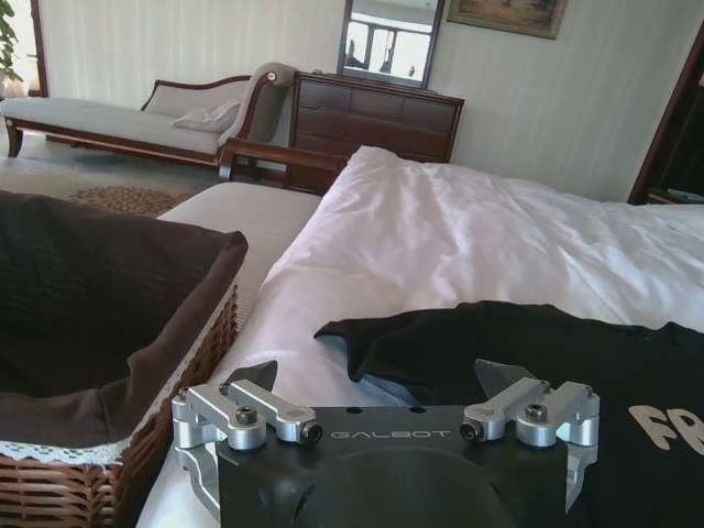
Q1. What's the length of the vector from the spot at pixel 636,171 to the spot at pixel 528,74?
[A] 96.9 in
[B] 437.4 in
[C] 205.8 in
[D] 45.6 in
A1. D

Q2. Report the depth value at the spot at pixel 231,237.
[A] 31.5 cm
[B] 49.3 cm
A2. B

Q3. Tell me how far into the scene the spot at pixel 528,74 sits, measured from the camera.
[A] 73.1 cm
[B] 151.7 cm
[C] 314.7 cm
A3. C

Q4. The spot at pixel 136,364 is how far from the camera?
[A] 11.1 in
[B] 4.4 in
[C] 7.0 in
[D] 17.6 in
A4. A

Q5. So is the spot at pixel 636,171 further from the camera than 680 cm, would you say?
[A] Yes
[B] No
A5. B

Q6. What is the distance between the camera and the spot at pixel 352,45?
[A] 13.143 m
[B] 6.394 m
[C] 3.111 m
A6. C

